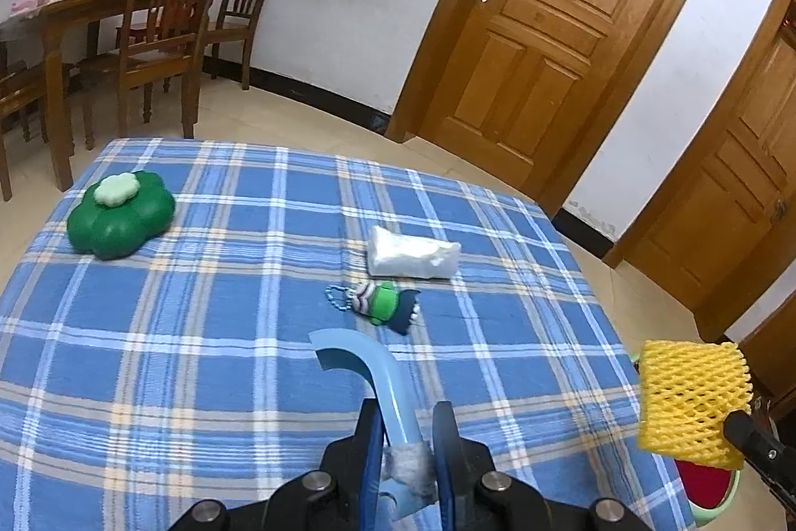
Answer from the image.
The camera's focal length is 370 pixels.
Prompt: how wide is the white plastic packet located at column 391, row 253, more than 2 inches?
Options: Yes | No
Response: No

